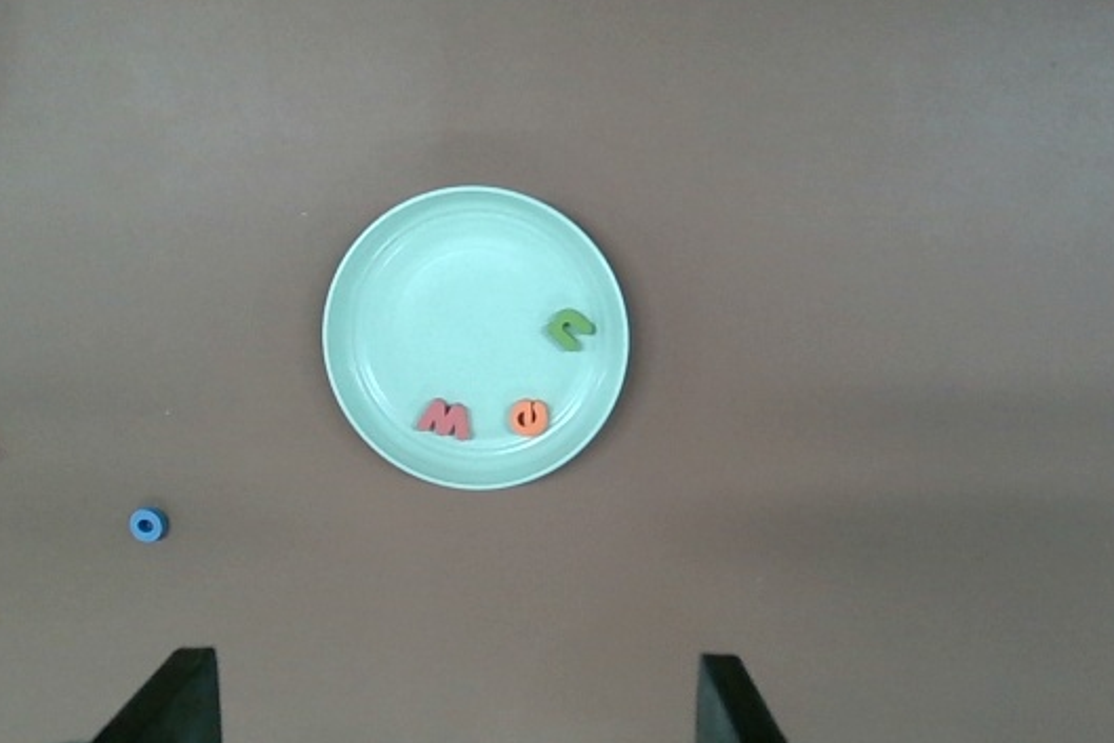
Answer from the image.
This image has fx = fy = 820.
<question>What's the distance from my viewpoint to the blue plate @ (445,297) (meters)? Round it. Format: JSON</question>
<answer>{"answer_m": 0.54}</answer>
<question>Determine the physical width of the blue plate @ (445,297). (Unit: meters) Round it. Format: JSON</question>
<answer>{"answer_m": 0.20}</answer>
